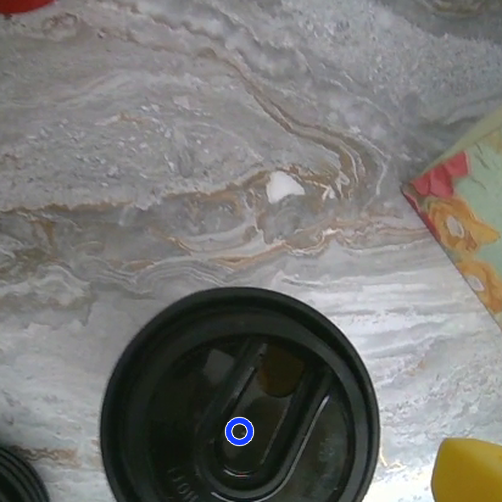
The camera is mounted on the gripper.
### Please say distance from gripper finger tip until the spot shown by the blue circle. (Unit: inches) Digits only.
2.0

